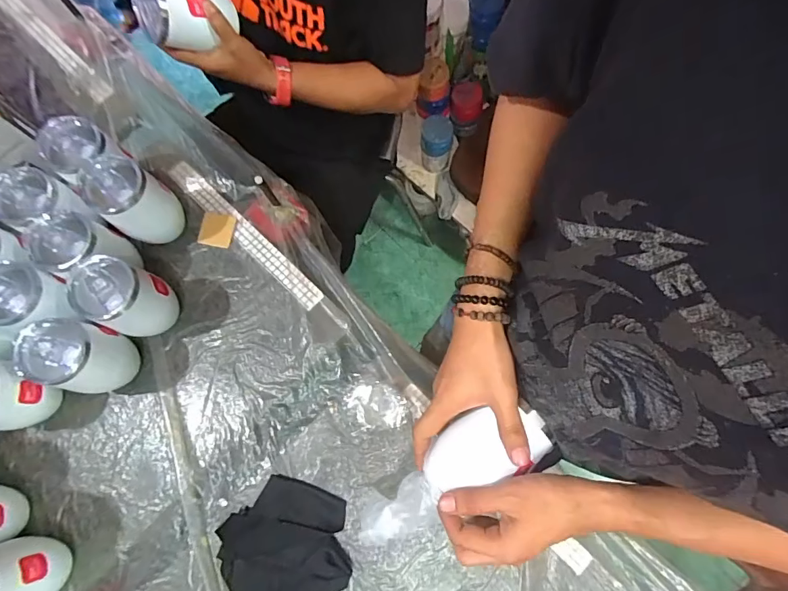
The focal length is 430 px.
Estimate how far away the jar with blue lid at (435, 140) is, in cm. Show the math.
Edge pixels: (437, 114), (437, 174)
Physical size ≈ 17.8 cm
Apparent size = 174 - 114 = 60 px
Distance = focal length × physical size / apparent size = 430 × 17.8 / 60 = 127.6 cm
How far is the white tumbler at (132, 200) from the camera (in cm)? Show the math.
Edge pixels: (90, 165), (179, 238)
Physical size ≈ 15.7 cm
Apparent size = √((179 - 90)² + (238 - 165)²) = 115 px
Distance = focal length × physical size / apparent size = 430 × 15.7 / 115 = 58.7 cm
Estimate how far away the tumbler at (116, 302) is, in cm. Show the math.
Edge pixels: (70, 276), (179, 319)
Physical size ≈ 15.3 cm
Apparent size = √((179 - 70)² + (319 - 276)²) = 117 px
Distance = focal length × physical size / apparent size = 430 × 15.3 / 117 = 56.2 cm
